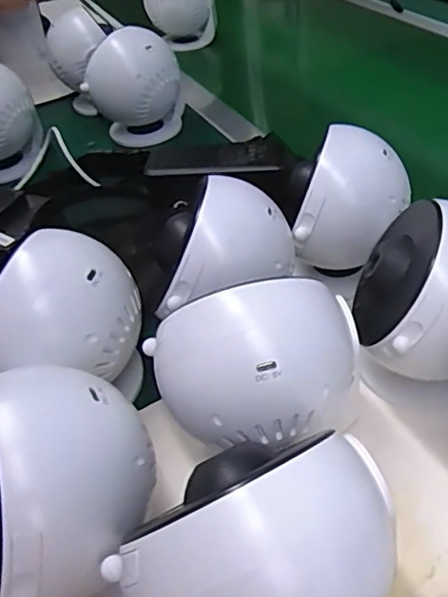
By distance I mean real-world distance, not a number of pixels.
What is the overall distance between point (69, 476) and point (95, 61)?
0.471 metres

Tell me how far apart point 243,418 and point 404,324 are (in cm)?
10.0

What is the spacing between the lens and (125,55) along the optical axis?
1.951ft

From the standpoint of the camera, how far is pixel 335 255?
0.408m

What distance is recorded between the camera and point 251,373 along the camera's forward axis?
27.0 centimetres

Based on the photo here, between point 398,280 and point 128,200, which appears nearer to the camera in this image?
point 398,280

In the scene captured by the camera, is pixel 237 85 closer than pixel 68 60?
No

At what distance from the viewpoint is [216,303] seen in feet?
0.938

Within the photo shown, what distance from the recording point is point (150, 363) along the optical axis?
1.072 ft

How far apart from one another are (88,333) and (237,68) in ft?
3.858

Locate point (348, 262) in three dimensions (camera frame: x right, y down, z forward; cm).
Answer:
(9.3, -2.7, 41.6)

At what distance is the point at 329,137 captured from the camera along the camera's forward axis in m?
0.387

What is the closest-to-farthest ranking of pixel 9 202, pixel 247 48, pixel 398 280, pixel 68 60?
pixel 398 280 < pixel 9 202 < pixel 68 60 < pixel 247 48

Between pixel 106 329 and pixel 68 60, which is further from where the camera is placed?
pixel 68 60

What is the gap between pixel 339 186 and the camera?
1.223ft

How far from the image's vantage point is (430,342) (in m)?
0.300

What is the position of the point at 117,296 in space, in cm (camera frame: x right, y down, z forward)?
(-6.1, -0.2, 34.0)

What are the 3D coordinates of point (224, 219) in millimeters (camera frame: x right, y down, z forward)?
(0, -50, 358)

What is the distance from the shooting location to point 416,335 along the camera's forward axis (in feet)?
0.980

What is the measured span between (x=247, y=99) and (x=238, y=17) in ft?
0.775

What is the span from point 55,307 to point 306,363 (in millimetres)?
142

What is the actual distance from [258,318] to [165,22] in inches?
29.66

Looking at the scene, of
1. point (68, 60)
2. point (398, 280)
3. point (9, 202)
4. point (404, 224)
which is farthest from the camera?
point (68, 60)
